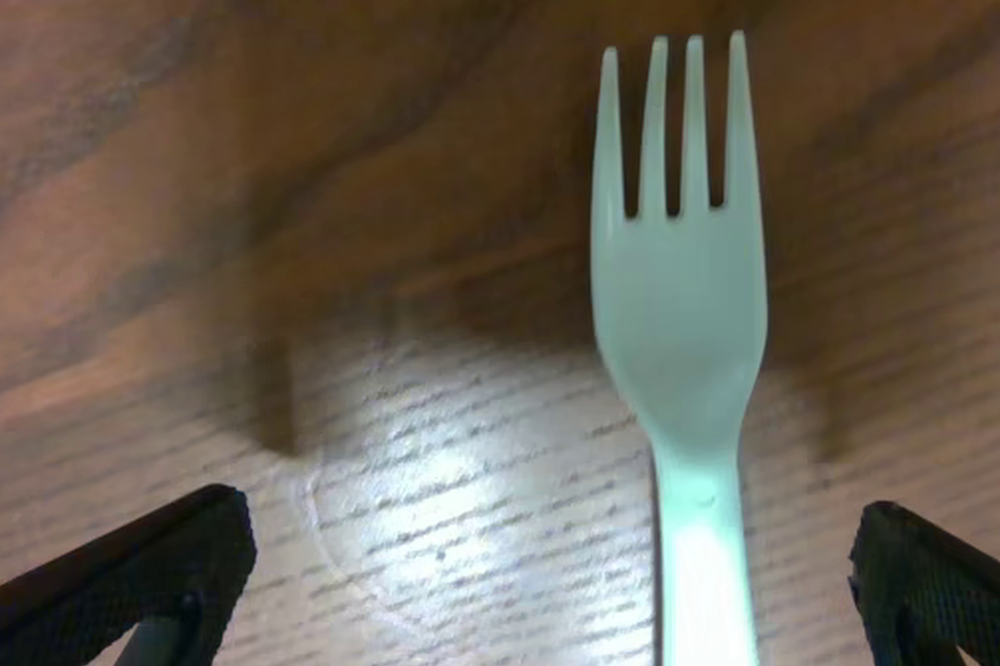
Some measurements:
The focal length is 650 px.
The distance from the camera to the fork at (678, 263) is 9.6 cm.
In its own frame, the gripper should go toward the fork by 2.0 cm to the right and 3.7 cm up.
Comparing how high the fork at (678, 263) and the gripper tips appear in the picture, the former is higher.
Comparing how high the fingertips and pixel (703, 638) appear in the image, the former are higher.
